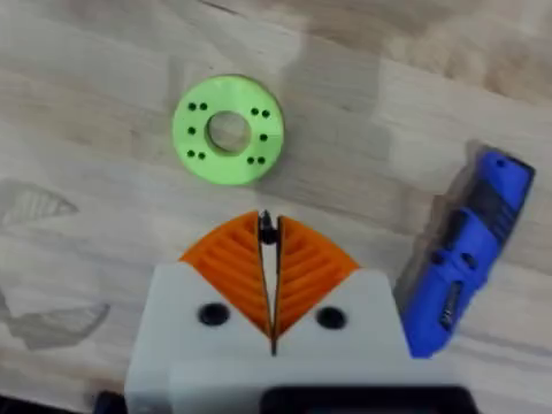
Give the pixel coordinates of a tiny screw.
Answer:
[266,228]

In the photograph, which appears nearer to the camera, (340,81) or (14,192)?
(340,81)

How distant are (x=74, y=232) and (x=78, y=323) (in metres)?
0.104

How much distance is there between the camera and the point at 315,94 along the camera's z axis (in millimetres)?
339

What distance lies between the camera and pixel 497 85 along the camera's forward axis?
338mm

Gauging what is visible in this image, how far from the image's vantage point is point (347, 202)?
37.6 cm

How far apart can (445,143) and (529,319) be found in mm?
212

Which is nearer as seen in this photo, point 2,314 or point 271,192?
point 271,192

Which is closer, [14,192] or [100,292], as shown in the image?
[14,192]

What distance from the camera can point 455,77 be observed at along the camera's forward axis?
1.098 feet

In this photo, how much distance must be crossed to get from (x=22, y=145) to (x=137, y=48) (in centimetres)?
13.3

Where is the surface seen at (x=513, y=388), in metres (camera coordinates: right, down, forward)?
(0.255, 0.195, 0.463)

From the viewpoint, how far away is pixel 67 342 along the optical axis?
1.422ft

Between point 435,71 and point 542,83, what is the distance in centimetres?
8.6

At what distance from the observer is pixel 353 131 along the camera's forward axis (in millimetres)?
351

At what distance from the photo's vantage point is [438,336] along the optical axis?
1.252ft

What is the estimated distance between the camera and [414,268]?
15.87 inches

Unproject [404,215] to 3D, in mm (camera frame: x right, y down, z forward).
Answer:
(115, 8, 382)
